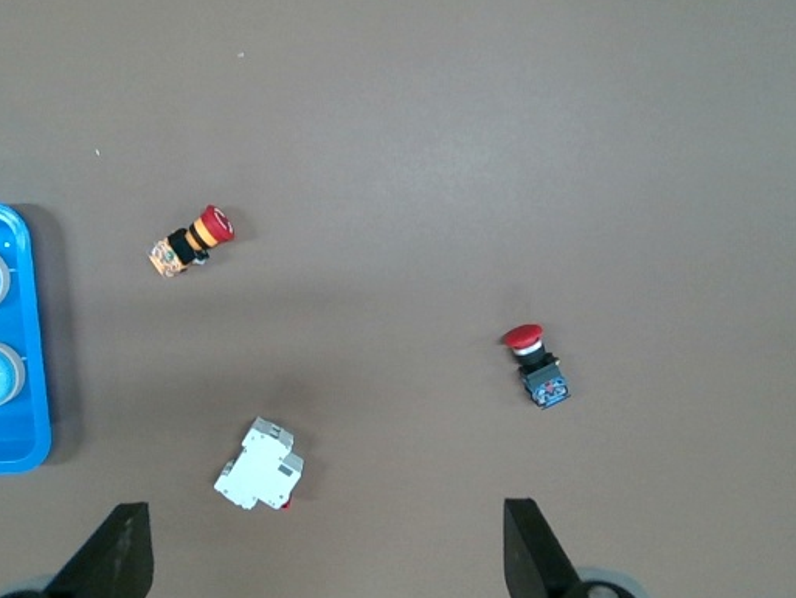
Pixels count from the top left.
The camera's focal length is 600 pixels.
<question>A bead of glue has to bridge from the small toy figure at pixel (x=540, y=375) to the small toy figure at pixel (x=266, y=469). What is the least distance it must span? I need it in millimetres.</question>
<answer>226</answer>
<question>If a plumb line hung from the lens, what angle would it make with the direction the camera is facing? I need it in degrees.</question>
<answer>9</answer>
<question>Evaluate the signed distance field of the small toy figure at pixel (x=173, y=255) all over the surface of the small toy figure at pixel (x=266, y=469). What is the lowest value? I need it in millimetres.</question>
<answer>159</answer>
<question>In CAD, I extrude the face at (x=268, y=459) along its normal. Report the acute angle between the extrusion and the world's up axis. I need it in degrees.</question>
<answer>6</answer>
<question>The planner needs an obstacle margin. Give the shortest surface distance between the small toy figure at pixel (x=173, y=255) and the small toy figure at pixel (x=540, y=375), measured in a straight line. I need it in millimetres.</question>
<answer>277</answer>
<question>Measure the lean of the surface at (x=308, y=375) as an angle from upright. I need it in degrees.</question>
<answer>90</answer>
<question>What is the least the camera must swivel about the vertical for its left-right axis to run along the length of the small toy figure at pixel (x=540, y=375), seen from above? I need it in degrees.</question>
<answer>65</answer>
